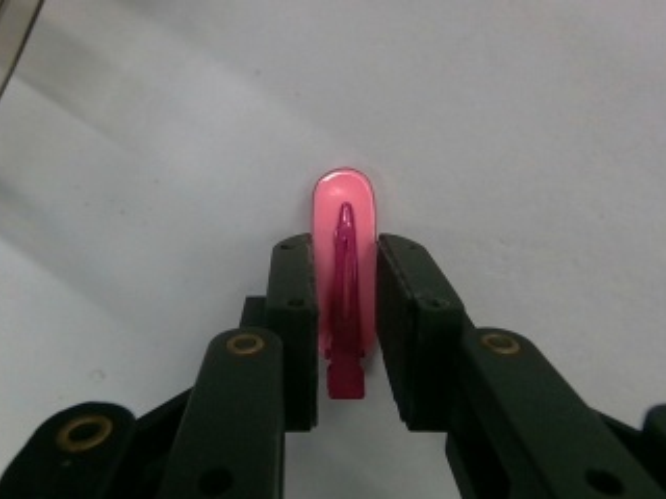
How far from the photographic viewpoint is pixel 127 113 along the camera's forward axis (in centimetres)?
11.1

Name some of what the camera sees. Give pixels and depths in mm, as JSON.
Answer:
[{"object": "pink translucent hair clip", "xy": [344, 208], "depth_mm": 91}]

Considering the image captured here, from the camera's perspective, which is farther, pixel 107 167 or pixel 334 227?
pixel 107 167

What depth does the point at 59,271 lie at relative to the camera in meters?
0.112

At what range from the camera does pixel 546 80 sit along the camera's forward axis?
111 millimetres

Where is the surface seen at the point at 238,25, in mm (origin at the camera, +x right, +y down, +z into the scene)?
(-24, -56, 111)

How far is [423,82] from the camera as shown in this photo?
11.1cm

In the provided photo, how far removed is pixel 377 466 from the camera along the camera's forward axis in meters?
0.112

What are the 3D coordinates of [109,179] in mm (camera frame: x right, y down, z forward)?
(-57, -18, 111)

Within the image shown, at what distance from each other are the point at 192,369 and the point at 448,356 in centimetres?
6.7

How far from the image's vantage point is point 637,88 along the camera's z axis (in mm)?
111

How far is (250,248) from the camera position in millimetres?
111

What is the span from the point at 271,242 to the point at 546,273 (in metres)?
0.067

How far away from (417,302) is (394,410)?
0.050 m

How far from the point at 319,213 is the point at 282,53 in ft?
0.153

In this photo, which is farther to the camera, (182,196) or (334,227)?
(182,196)

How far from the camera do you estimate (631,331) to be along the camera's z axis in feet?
0.367
